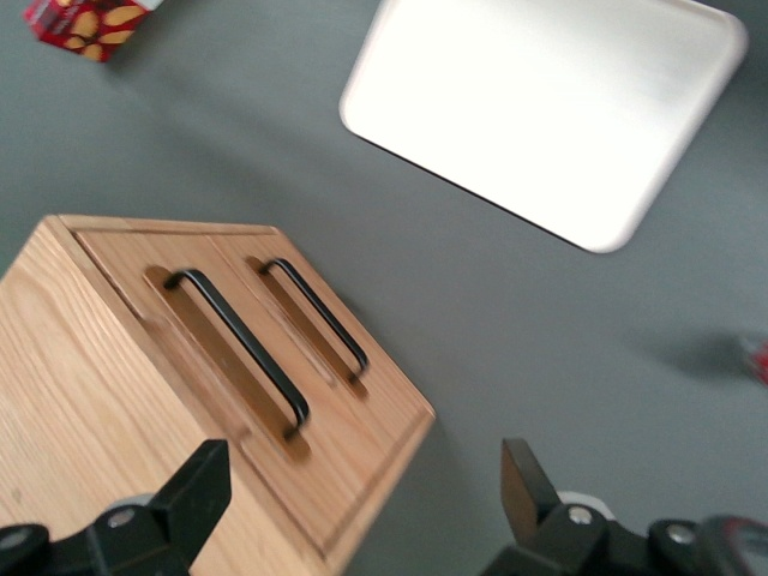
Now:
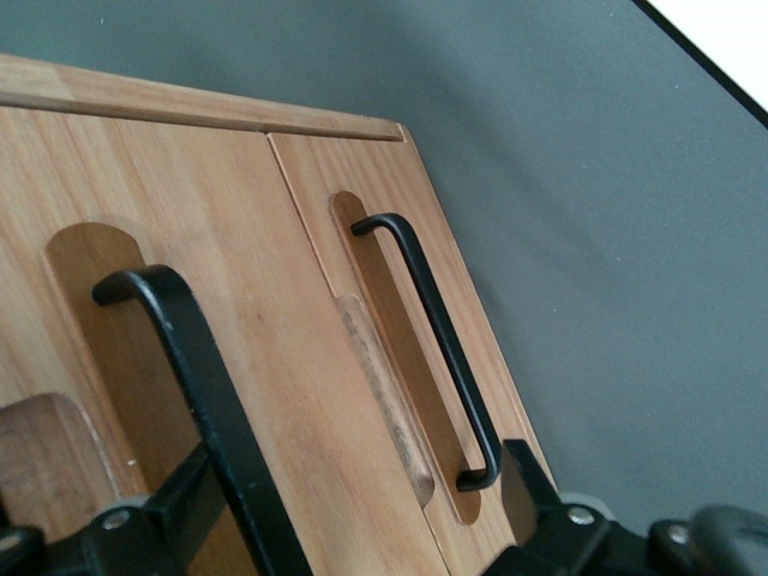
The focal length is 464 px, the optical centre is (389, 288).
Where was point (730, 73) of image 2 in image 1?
[417, 159]
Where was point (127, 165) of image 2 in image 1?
[157, 249]
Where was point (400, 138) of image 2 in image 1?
[275, 233]
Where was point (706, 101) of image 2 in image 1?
[413, 173]
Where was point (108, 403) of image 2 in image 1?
[178, 321]
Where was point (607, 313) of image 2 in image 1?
[417, 290]
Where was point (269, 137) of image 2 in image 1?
[207, 236]
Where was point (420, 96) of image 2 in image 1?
[281, 210]
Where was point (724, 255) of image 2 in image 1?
[452, 238]
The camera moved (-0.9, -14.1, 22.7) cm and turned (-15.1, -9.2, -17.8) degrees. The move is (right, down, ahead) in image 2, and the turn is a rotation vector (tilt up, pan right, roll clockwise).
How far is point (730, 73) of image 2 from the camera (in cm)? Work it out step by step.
Same point in image 1: (417, 159)
Lens distortion: small
Without the rotation = (417, 159) rotated by (15.1, 9.2, 17.8) degrees = (566, 39)
Shift in x = 566 - 730 = -164 px
Pixels from centre = 566 - 389 = 177 px
Depth = (focal length * move right - pixels from centre * move ahead) / shift = (464 * (-0.9) - 177 * 22.7) / (-164) = (-417.6 - 4017.9) / (-164) = -4435.5 / (-164) = 27.0 cm
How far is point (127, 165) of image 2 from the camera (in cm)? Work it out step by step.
Same point in image 1: (157, 249)
Lens distortion: small
Without the rotation = (157, 249) rotated by (15.1, 9.2, 17.8) degrees = (271, 68)
Shift in x = 271 - 127 = 144 px
Pixels from centre = 271 - 389 = -118 px
Depth = (focal length * move right - pixels from centre * move ahead) / shift = (464 * (-0.9) - (-118) * 22.7) / 144 = (-417.6 - (-2678.6)) / 144 = 2261 / 144 = 15.7 cm
